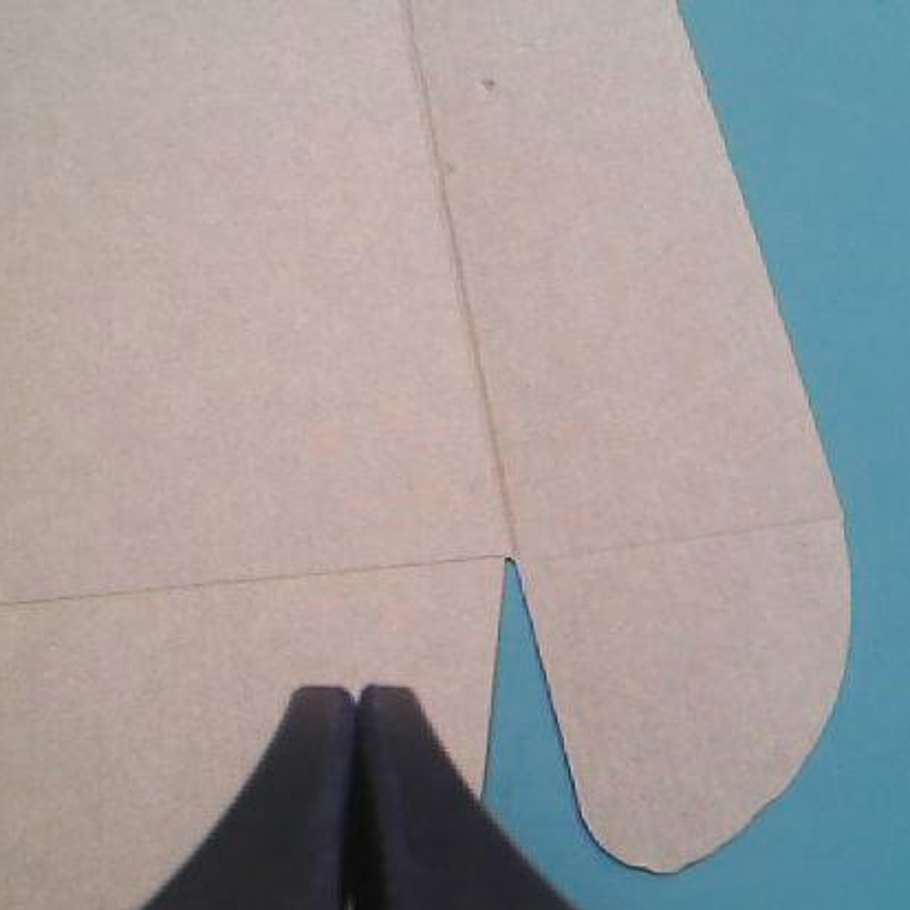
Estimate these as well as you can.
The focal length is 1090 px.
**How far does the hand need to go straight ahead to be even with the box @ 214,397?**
About 233 millimeters, forward only.

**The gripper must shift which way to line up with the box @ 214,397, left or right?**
For the box @ 214,397, it's left.

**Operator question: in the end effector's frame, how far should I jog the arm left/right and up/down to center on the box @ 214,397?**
It's 43 millimeters left and 26 millimeters down in the gripper's frame.

